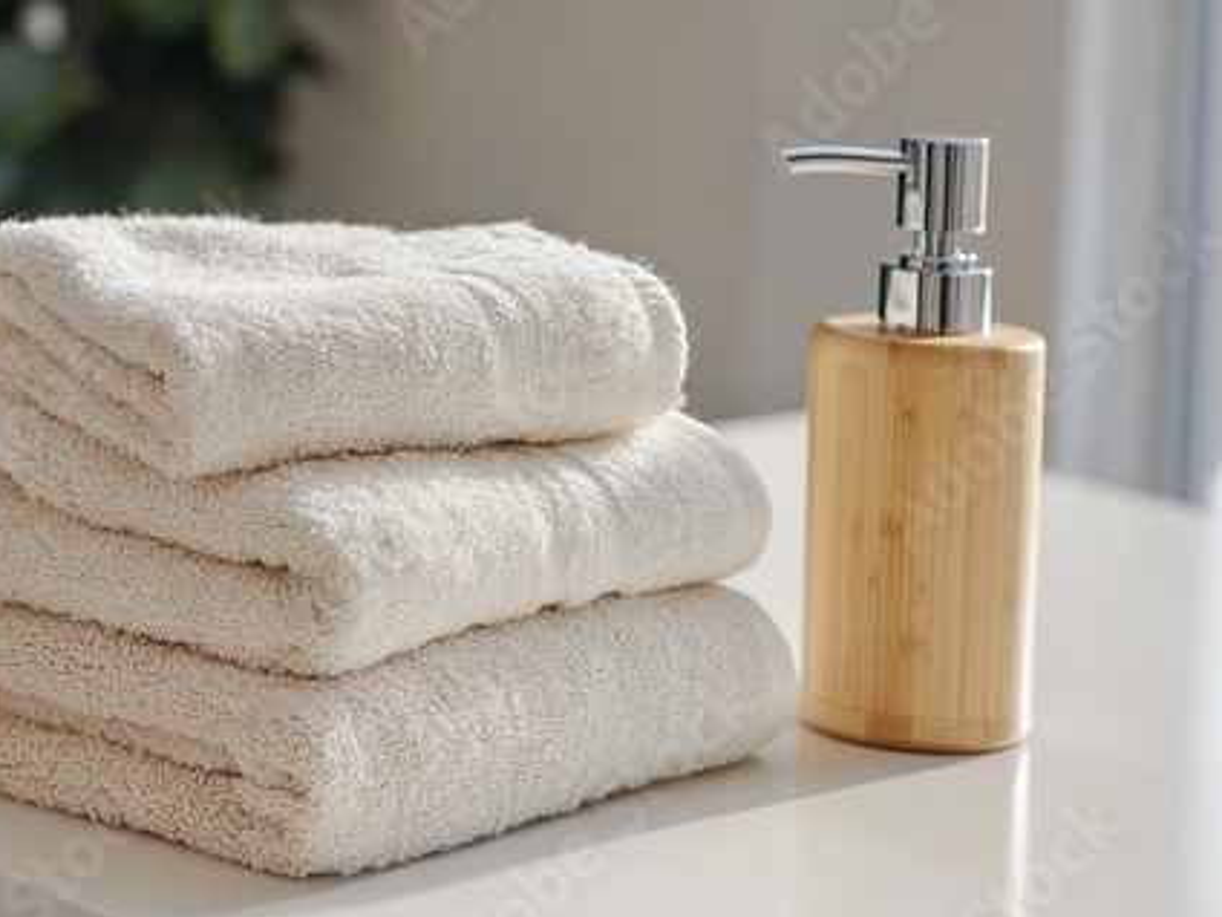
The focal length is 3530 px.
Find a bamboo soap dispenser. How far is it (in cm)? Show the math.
Location: (923, 483)
Edges: (917, 748), (923, 136)
Apparent size = sqrt((923 - 917)^2 + (748 - 136)^2) = 612 px
Real size ≈ 17.9 cm
Depth = focal length * real size / apparent size = 3530 * 17.9 / 612 = 103.2 cm
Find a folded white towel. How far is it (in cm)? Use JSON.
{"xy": [350, 733], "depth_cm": 91.5}
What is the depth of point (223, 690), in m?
0.933
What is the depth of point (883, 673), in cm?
104.2
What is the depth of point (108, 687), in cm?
95.4
